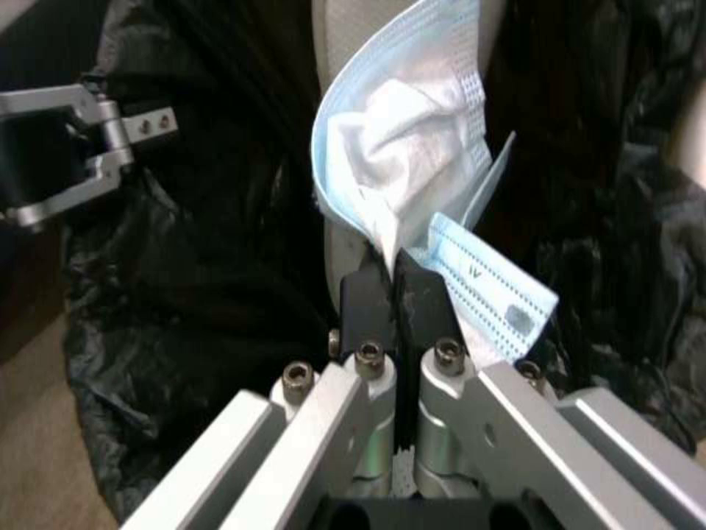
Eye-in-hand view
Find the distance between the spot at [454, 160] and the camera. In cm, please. About 16.4 cm
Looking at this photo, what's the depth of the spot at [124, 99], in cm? About 18.5 cm
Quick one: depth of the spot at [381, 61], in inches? About 6.2 in
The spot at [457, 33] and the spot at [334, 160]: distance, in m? About 0.074 m
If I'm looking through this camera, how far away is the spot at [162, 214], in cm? About 19.8 cm
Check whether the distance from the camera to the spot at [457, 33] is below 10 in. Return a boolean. True
